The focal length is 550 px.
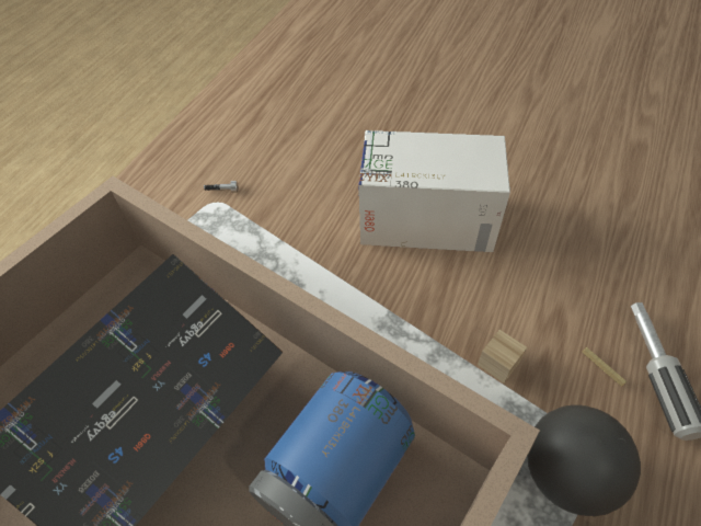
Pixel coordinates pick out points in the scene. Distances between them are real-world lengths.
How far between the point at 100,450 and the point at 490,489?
0.732 feet

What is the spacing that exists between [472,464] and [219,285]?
0.780 ft

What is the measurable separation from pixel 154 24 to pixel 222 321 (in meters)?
1.899

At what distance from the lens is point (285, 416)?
40.3 cm

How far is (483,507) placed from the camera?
0.294 metres

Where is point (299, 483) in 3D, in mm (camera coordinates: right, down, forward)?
(-29, 125, 310)

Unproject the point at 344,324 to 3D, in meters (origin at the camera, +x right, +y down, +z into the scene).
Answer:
(-0.004, 0.041, 0.364)

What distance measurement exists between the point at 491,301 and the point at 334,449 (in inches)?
8.05

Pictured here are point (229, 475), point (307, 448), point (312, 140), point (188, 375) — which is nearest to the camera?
point (307, 448)

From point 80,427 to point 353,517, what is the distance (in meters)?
0.166

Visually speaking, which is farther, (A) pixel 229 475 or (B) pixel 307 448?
(A) pixel 229 475

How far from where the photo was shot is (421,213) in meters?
0.456

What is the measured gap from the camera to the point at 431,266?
482 mm

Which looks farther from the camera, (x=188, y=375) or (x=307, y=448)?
(x=188, y=375)

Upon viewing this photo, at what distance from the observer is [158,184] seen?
0.555m

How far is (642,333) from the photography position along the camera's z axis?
42.3cm

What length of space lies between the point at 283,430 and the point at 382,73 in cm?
44.0

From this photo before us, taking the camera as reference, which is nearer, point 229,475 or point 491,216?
point 229,475

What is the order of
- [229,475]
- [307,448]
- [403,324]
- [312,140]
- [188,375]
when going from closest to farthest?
[307,448] → [188,375] → [229,475] → [403,324] → [312,140]

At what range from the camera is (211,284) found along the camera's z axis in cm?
45.9

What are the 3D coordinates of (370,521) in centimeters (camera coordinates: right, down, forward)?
(1.3, 17.0, 35.9)

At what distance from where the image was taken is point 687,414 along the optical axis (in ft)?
1.225

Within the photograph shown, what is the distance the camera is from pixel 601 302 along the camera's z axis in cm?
45.4
